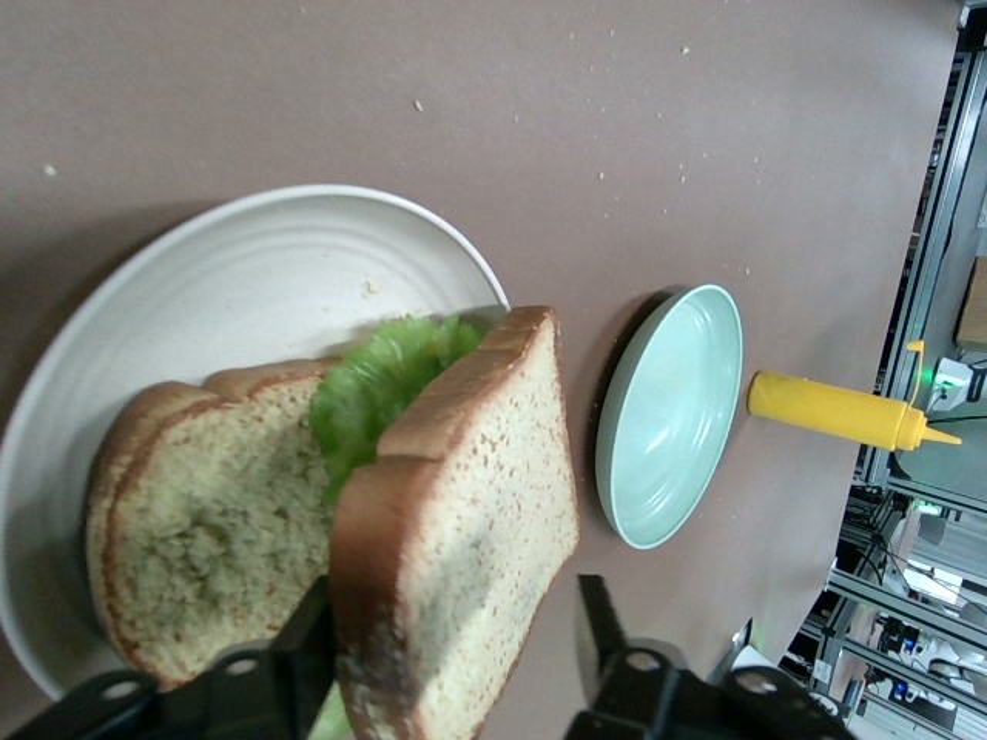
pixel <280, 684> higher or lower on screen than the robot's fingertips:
lower
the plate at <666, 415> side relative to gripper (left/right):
right
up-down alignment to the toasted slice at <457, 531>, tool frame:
up: 0.9 inches
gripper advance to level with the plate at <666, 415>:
12.2 inches
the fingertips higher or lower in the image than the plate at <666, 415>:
lower
